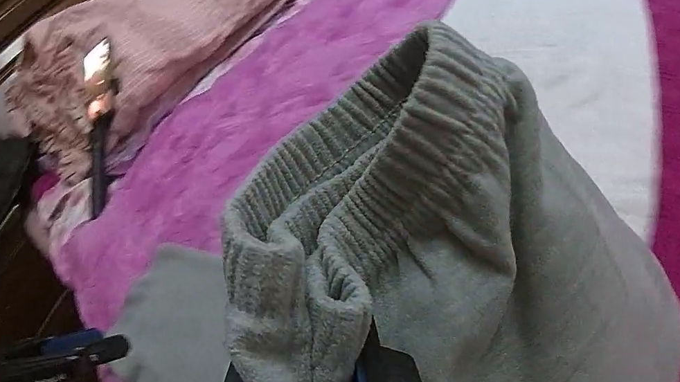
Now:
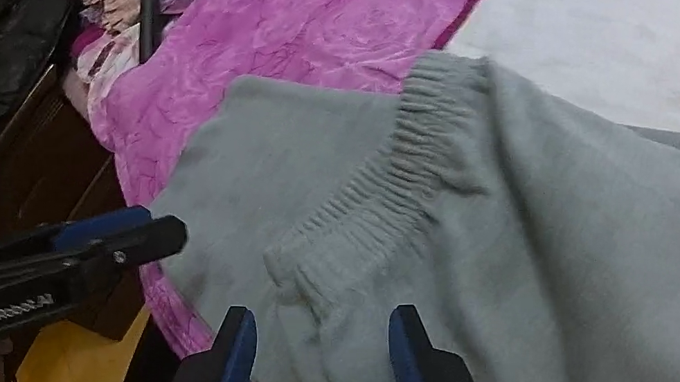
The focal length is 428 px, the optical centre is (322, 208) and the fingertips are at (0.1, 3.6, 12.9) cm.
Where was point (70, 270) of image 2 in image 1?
[74, 361]
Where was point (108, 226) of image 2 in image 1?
[80, 345]
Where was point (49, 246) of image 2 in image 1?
[41, 352]
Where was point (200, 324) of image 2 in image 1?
out of view
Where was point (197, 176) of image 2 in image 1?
[137, 314]
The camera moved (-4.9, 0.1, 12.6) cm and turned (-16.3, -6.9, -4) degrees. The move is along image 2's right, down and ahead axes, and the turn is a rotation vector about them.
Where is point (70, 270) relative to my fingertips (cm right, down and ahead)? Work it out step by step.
In image 1: (74, 361)
Lens distortion: too large to triangulate
Estimated depth ≈ 13.1 cm
Right of the camera ≈ -8.9 cm
Down from the camera ≈ 2.2 cm
Offset = (right, down, depth) − fingertips = (-8.9, 2.2, 13.1) − (0.1, 3.6, 12.9) = (-9.0, -1.4, 0.2) cm
Is that point where the fingertips would close? no
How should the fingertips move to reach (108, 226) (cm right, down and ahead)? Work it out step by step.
In image 1: (80, 345)
Lens distortion: too large to triangulate
Estimated depth ≈ 21.2 cm
Right of the camera ≈ -11.6 cm
Down from the camera ≈ 1.0 cm
Offset = (right, down, depth) − fingertips = (-11.6, 1.0, 21.2) − (0.1, 3.6, 12.9) = (-11.7, -2.6, 8.3) cm
Is that point where the fingertips would close? no
